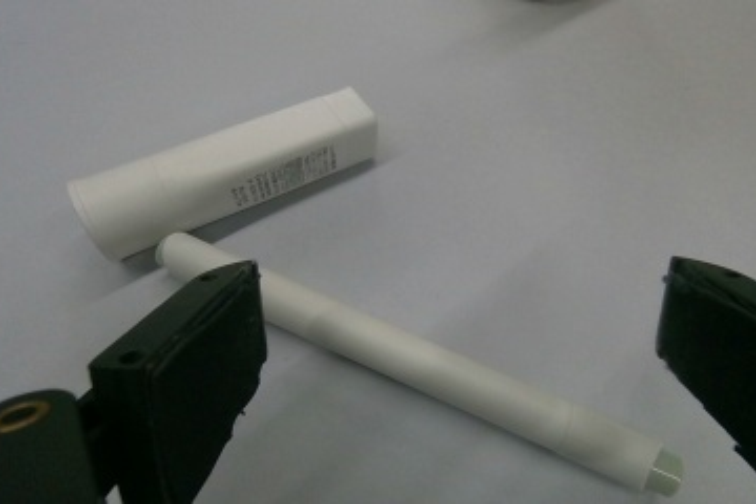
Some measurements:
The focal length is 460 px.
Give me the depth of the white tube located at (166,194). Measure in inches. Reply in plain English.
The white tube located at (166,194) lies at roughly 5.0 inches from the camera.
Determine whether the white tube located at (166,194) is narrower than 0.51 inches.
No.
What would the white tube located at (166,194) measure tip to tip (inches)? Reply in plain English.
The maximum extent of the white tube located at (166,194) is roughly 3.4 inches.
